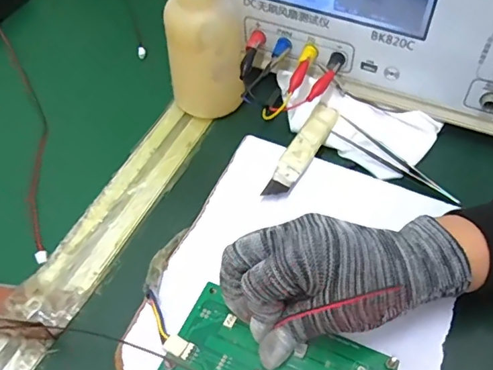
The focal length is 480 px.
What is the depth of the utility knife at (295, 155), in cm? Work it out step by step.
Edges: (330, 108), (272, 195)
True size across the view ≈ 8.6 cm
Size in the image = √((330 − 272)² + (195 − 108)²) = 105 px
Distance = focal length × true size / size in the image = 480 × 8.6 / 105 = 39.3 cm
